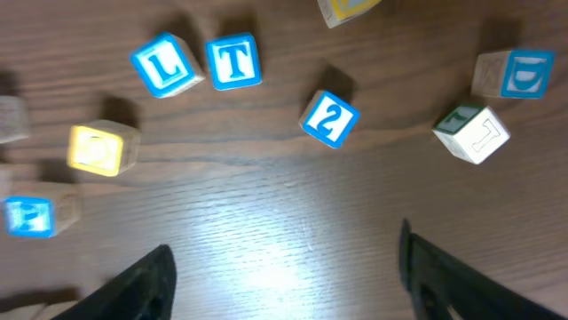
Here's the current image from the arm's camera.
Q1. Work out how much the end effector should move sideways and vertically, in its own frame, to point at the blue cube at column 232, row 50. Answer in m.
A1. Left: 0.031m / up: 0.058m.

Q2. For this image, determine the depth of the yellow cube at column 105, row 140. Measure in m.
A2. 0.188m.

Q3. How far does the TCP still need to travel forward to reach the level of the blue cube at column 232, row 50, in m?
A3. 0.118m.

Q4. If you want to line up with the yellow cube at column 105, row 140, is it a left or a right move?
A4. Left.

